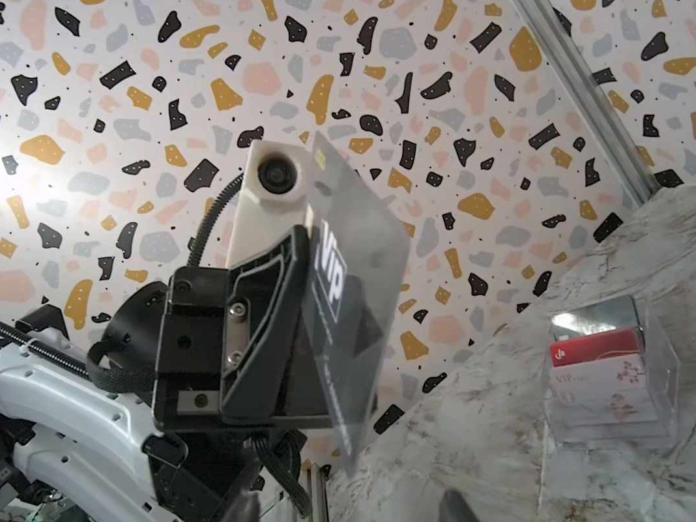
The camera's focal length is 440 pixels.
> Relative to the camera, is the surface at (x=606, y=210) nearer than the white-pink card at (x=606, y=380)?
No.
> What's the depth of the surface at (x=59, y=450) in this frame?
388 millimetres.
> How far from the camera would you say the red card at (x=596, y=343) is?
432 millimetres.
